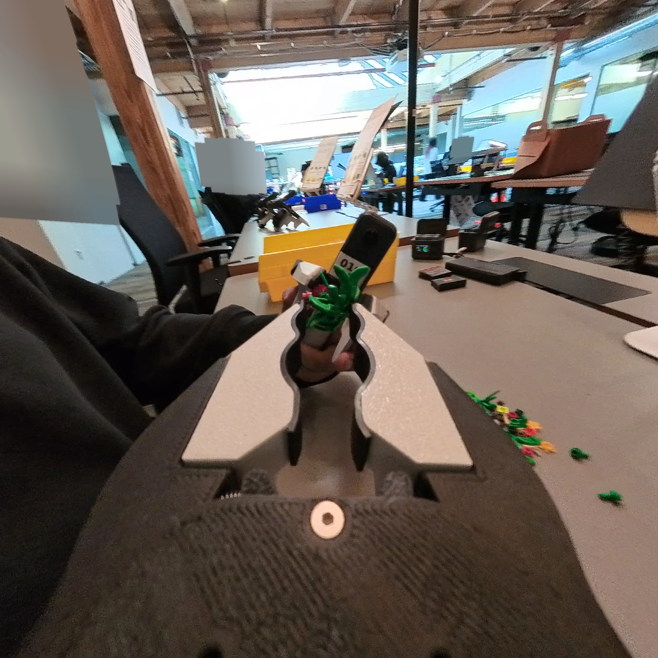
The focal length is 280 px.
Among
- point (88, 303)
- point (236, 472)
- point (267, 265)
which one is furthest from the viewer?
point (267, 265)

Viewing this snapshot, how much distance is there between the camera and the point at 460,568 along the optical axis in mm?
44

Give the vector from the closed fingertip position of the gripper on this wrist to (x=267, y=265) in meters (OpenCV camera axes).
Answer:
(-0.116, -0.106, 0.369)

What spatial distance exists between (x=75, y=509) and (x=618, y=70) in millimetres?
8376

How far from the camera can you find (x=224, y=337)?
332 millimetres

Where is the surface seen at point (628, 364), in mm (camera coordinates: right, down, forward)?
(320, 38, 295)

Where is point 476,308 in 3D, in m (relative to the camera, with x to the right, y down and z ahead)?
(0.238, -0.032, 0.446)

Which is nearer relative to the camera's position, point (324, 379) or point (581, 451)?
point (581, 451)

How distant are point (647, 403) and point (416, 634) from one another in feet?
1.137

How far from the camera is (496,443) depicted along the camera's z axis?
67mm

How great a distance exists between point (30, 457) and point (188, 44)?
267.79 inches

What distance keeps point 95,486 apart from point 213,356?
0.517 ft

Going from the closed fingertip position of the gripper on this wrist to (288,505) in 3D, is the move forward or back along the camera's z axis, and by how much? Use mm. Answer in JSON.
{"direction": "back", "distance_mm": 101}

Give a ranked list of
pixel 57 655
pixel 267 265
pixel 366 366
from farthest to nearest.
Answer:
pixel 267 265
pixel 366 366
pixel 57 655

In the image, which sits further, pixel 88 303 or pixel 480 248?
pixel 480 248

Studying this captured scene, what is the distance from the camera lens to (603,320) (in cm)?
37.3

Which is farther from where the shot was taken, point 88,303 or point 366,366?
point 88,303

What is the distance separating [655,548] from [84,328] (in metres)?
0.497

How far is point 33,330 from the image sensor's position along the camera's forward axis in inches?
9.48

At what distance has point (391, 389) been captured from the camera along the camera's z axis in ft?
0.270

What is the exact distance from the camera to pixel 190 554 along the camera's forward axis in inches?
1.79

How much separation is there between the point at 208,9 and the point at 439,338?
6.628 metres

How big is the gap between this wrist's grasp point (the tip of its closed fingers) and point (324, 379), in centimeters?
16.9

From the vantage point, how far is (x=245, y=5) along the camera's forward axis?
4296 mm

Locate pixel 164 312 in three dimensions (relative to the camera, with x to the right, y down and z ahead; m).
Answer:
(-0.239, -0.024, 0.402)

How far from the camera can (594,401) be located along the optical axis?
0.846ft

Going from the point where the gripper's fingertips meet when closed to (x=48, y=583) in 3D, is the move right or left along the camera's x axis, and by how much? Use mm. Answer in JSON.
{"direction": "left", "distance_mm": 157}
